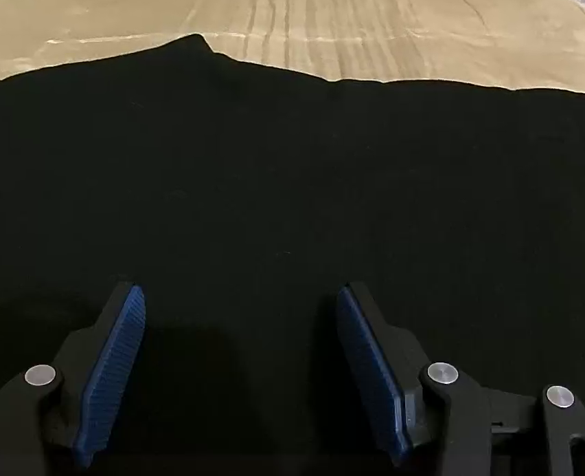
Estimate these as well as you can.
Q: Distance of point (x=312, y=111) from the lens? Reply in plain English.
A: The camera sees point (x=312, y=111) at a depth of 18.9 centimetres.
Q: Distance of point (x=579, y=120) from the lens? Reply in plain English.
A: The camera sees point (x=579, y=120) at a depth of 17.6 centimetres.
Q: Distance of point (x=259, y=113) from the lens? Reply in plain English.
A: The camera sees point (x=259, y=113) at a depth of 18.9 centimetres.
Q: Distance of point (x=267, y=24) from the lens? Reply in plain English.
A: The camera sees point (x=267, y=24) at a depth of 27.6 centimetres.
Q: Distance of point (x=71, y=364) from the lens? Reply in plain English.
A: The camera sees point (x=71, y=364) at a depth of 7.8 centimetres.
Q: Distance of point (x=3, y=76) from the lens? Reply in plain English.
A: The camera sees point (x=3, y=76) at a depth of 23.0 centimetres.
